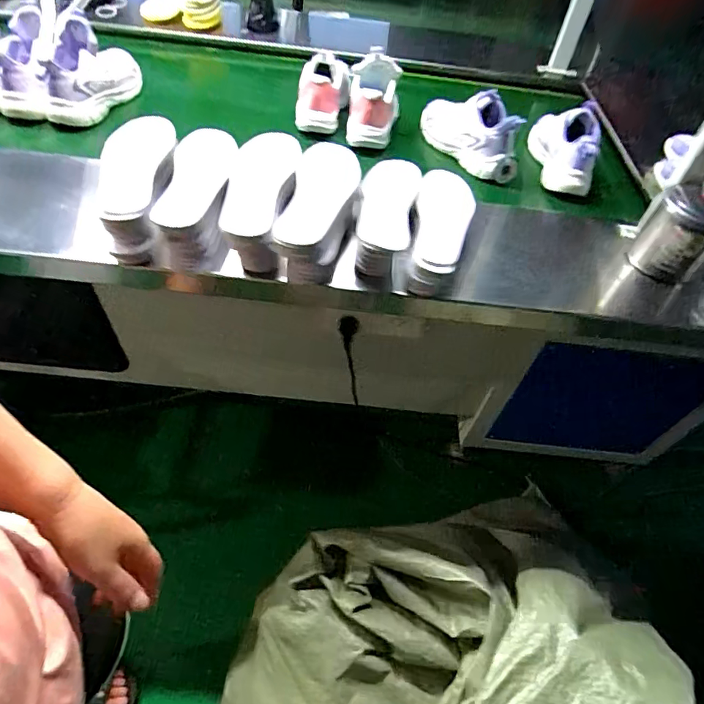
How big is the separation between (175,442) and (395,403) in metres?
0.636

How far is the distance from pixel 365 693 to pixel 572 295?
707 millimetres

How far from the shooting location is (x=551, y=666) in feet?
2.069

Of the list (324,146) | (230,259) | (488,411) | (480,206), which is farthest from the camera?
(488,411)

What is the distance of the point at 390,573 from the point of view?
78.3 centimetres

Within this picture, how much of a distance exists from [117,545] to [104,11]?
1238mm

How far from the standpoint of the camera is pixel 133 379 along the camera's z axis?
105.6 centimetres

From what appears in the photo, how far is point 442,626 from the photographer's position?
74.0cm

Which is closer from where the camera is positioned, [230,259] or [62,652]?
[62,652]

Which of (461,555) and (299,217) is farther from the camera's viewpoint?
(461,555)

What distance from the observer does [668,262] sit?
63.0 centimetres

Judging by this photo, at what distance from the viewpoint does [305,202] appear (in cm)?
66.7

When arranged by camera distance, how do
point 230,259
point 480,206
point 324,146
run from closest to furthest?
point 230,259, point 324,146, point 480,206

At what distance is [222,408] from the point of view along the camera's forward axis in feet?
4.402

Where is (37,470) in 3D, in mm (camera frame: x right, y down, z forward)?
(-227, 85, 333)

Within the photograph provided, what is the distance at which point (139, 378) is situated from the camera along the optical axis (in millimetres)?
1053

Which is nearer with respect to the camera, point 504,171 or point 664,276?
point 664,276

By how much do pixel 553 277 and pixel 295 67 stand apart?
0.754m

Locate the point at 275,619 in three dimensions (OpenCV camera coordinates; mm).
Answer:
(-133, 464, 803)

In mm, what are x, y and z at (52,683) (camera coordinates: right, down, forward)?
(-201, 222, 310)

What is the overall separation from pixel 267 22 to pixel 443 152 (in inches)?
22.02

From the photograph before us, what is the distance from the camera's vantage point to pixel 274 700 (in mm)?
780

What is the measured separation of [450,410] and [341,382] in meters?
0.280
